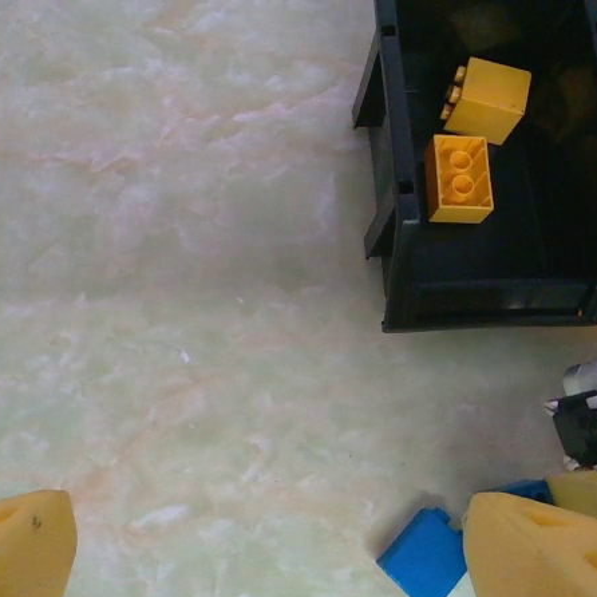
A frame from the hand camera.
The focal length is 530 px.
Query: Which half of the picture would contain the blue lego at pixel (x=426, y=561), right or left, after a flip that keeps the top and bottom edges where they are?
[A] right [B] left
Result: B
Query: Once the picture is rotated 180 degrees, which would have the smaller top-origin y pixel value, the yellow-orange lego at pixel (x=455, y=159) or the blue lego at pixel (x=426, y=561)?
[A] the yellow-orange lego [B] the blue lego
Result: B
